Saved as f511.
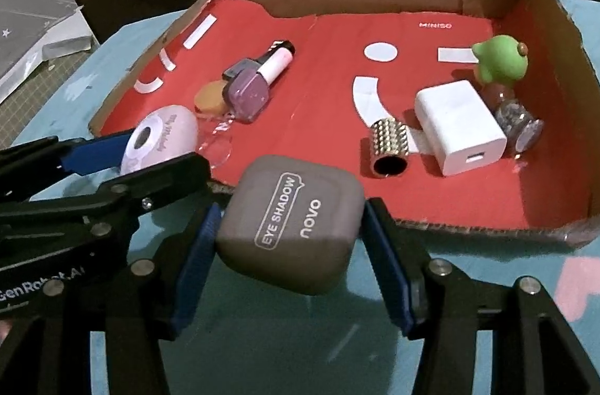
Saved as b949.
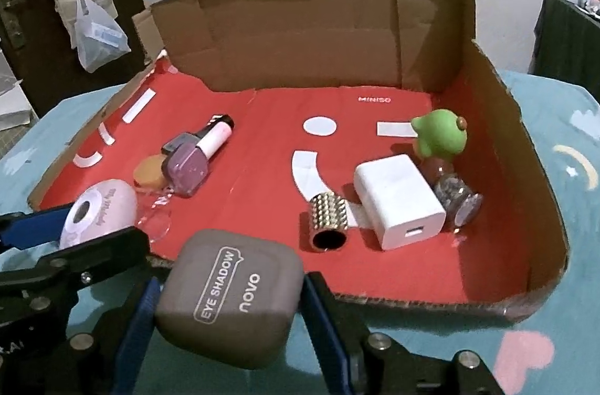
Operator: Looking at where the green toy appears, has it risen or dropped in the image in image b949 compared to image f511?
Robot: dropped
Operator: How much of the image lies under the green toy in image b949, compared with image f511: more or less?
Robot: less
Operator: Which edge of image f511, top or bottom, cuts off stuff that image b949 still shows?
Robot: top
